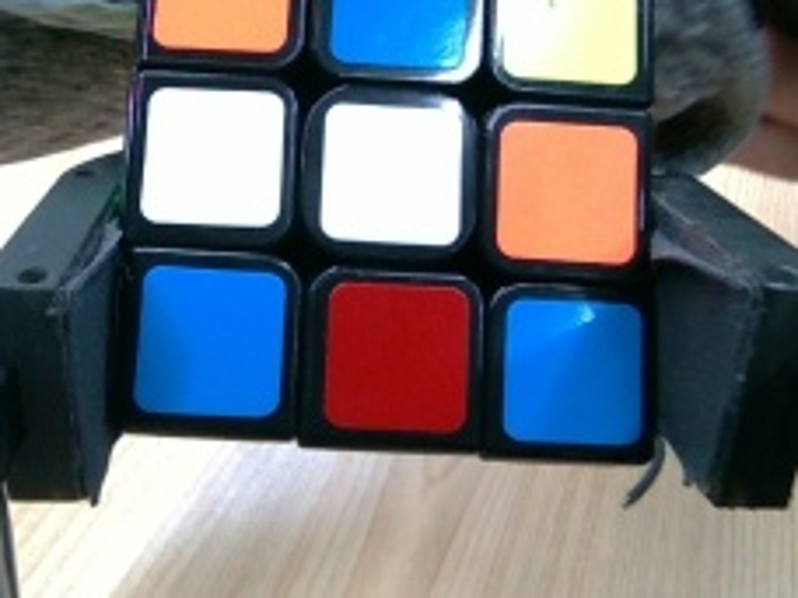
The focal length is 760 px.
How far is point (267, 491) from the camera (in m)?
0.22
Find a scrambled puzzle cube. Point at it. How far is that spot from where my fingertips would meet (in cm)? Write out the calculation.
Where the fingertips would meet: pixel (354, 242), depth: about 11.4 cm
Scrambled puzzle cube: pixel (386, 218), depth: about 8.6 cm
Ahead = object depth - fingertip depth = 8.6 - 11.4 = -2.8 cm
Right of the fingertips: about 0.1 cm
Down from the fingertips: about -0.4 cm
Total distance = sqrt(ahead^2 + right^2 + down^2) = sqrt((-2.8)^2 + 0.1^2 + (-0.4)^2) = 2.8 cm
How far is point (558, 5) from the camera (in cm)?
8.6
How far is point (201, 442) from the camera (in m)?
0.24
